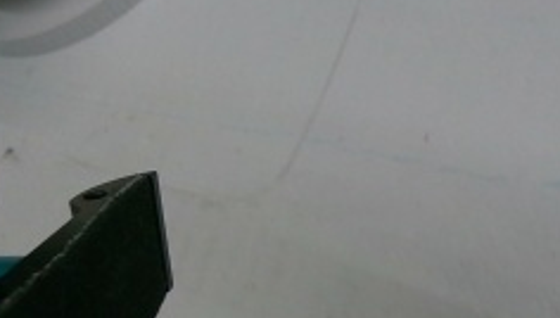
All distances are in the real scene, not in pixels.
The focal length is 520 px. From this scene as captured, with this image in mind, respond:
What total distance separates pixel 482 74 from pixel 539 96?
2.6cm

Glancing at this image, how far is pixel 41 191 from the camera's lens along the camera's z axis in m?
0.280

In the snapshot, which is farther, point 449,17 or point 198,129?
point 198,129

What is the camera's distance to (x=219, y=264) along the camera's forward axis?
221mm

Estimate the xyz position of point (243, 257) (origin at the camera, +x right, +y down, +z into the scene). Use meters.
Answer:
(-0.014, 0.041, 0.218)

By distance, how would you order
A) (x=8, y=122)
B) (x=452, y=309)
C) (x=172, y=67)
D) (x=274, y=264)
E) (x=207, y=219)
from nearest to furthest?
1. (x=452, y=309)
2. (x=274, y=264)
3. (x=207, y=219)
4. (x=172, y=67)
5. (x=8, y=122)

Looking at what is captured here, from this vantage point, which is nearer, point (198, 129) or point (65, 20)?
point (198, 129)

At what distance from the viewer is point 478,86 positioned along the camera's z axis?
8.42 inches

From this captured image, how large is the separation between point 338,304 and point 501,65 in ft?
0.405

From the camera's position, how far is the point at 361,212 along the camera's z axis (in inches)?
8.16

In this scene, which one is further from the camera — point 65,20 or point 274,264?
point 65,20

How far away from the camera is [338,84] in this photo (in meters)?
0.242

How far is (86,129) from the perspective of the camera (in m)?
0.290

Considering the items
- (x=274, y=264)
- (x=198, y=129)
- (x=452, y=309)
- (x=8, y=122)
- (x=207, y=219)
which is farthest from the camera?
(x=8, y=122)

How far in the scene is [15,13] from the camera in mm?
342

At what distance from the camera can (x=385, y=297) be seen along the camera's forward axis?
18.8cm

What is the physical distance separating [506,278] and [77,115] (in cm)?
23.5

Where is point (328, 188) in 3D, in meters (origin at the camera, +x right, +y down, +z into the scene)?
(0.021, 0.013, 0.218)

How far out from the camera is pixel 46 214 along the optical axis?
0.887 ft

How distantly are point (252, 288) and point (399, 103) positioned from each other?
0.101 meters

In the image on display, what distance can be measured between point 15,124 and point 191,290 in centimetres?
16.2

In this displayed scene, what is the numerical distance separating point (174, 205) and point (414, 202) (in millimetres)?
110

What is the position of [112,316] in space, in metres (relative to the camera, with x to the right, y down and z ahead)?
(-0.024, 0.023, 0.080)
